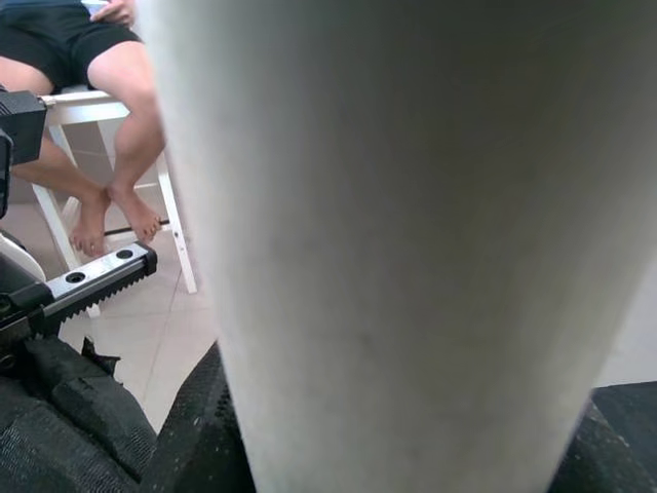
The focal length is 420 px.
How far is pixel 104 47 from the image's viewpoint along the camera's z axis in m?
0.88

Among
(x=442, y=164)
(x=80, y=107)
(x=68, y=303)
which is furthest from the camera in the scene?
(x=80, y=107)

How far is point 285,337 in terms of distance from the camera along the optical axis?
0.170 feet

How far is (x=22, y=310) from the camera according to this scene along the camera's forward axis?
127 millimetres

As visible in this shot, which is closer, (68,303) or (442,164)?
(442,164)

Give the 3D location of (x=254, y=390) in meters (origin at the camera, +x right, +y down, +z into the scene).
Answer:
(-0.011, 0.021, 0.059)

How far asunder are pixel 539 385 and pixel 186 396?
0.177ft

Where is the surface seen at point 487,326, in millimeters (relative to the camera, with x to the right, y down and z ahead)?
(18, 9, 48)

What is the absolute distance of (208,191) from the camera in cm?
4.9

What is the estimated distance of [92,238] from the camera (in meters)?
1.04

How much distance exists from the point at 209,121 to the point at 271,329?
26mm

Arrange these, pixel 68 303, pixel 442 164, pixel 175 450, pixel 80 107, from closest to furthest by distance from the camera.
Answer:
pixel 442 164 < pixel 175 450 < pixel 68 303 < pixel 80 107

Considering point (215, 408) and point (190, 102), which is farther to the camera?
point (215, 408)

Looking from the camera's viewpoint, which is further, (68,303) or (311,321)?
(68,303)

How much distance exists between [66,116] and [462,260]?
1093 mm

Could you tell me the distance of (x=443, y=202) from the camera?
0.04m

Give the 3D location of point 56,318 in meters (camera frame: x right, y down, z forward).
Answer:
(-0.095, 0.025, 0.141)

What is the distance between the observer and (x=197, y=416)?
64 millimetres

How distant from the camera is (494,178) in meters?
0.04

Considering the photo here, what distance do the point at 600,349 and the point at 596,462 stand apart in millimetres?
20

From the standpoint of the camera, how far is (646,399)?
0.22 metres

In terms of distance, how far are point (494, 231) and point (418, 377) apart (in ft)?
0.07
